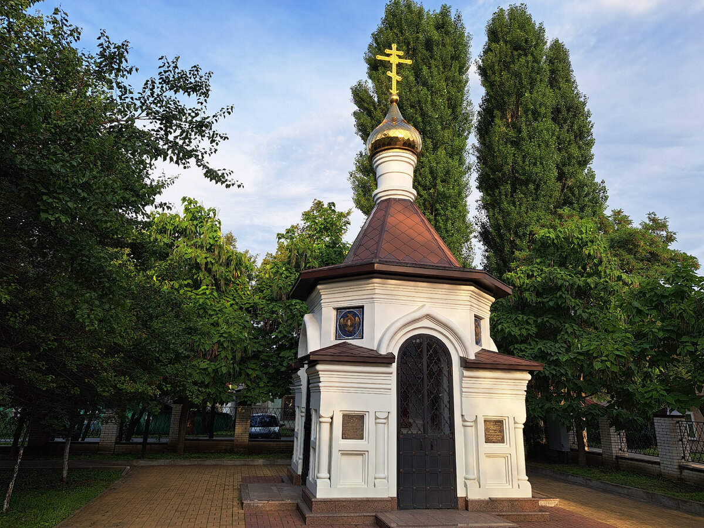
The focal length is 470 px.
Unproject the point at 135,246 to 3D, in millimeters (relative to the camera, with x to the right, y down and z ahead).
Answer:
(-3386, -279, 7309)

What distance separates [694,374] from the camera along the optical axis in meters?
7.27

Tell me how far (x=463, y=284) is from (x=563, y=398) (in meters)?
6.63

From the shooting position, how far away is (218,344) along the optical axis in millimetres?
13586

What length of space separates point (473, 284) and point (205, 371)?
27.1ft

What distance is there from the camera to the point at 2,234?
5.01 meters

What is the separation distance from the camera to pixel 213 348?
44.7ft

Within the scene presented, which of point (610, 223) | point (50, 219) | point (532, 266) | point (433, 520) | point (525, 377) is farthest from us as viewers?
point (610, 223)

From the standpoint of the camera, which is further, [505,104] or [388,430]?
[505,104]

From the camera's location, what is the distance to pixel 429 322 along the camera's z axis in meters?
8.16

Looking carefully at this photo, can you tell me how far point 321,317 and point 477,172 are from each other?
14271 mm

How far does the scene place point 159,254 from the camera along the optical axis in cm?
788

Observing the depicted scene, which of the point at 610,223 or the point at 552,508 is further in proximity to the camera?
the point at 610,223

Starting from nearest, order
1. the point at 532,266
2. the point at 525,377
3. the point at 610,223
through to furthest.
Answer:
the point at 525,377, the point at 532,266, the point at 610,223

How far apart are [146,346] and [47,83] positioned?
577 cm

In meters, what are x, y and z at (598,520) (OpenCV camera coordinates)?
(4.18, 4.35, 7.94)

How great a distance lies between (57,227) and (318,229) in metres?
12.9

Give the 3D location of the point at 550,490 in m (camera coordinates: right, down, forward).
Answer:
(4.66, 5.30, 10.97)

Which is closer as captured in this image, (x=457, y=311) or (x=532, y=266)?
(x=457, y=311)

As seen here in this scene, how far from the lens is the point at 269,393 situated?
14445 mm

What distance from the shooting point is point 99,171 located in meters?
4.88

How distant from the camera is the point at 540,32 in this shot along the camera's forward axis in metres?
20.7

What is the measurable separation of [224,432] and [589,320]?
1286cm
